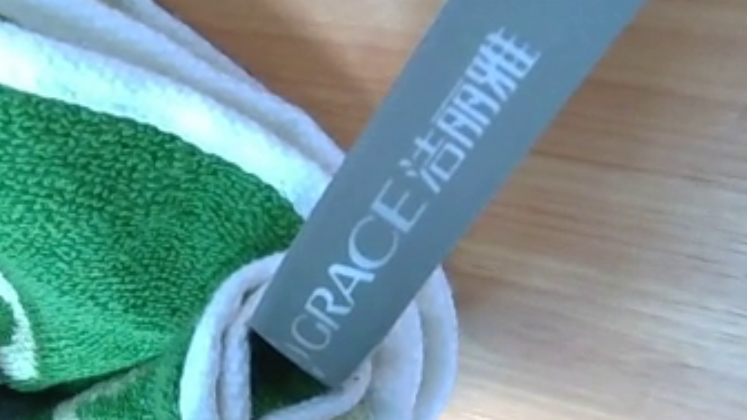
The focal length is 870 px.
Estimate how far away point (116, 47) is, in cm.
9.4
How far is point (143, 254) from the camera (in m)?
0.119
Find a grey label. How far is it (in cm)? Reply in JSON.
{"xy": [541, 3], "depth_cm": 7.1}
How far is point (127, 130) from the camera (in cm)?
10.0
